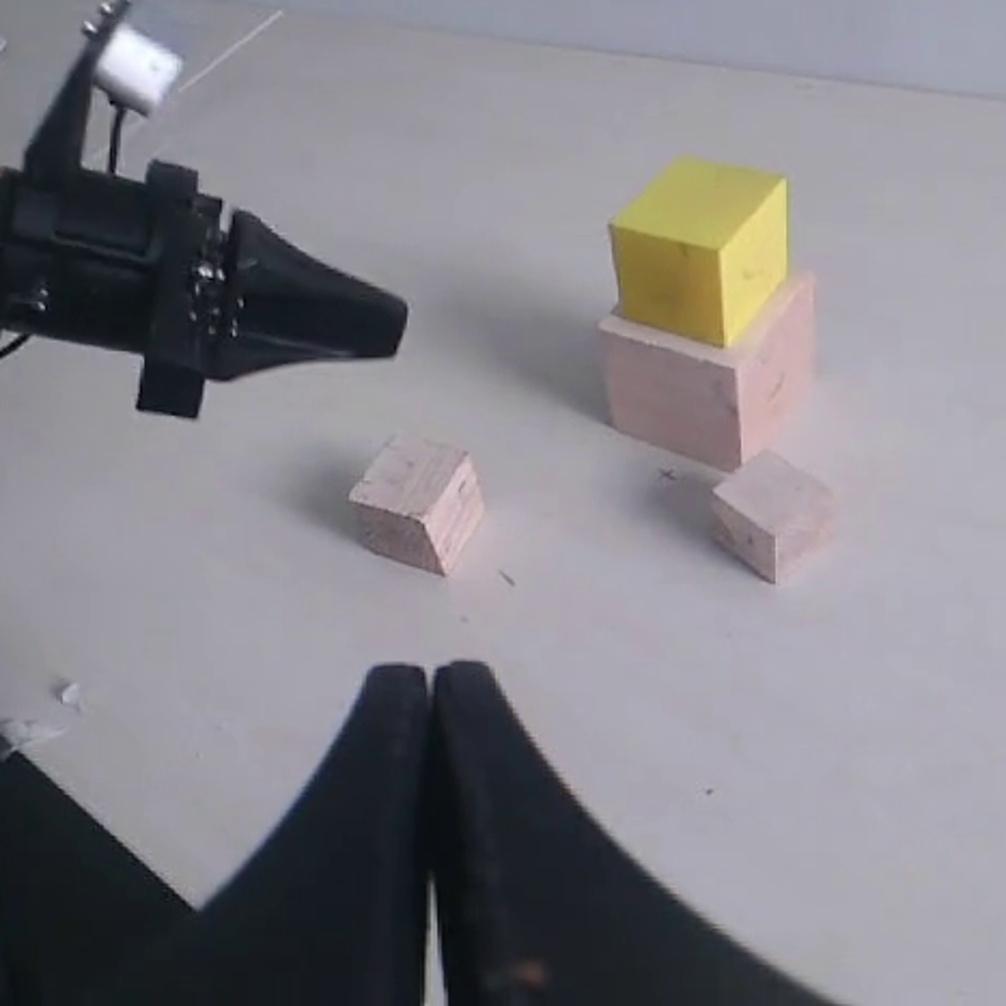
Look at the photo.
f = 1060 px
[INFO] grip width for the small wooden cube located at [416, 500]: 7 cm
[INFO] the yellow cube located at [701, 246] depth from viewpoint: 49 cm
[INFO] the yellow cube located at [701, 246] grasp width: 9 cm
